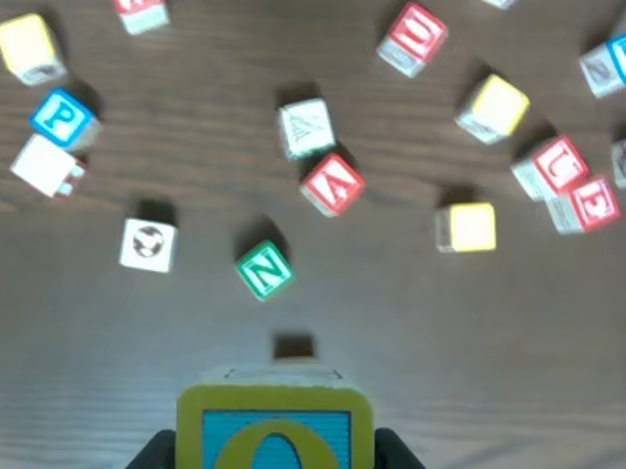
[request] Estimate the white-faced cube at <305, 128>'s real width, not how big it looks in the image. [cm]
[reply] 3.4 centimeters.
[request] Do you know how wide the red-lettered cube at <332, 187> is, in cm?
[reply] 3.3 centimeters.
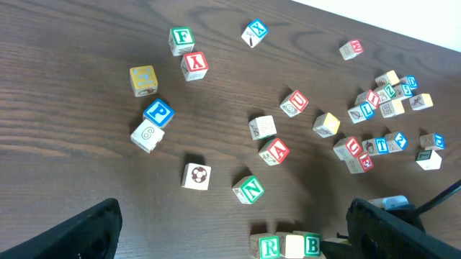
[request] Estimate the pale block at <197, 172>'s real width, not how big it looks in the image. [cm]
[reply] 3.4 centimeters.
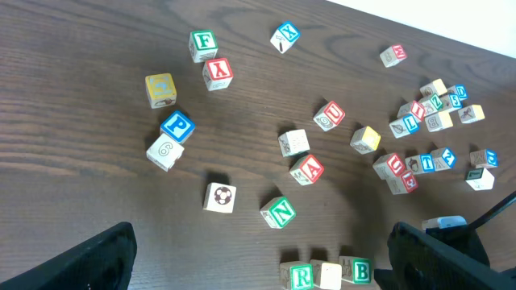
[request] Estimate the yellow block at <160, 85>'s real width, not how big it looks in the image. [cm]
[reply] 3.0 centimeters.
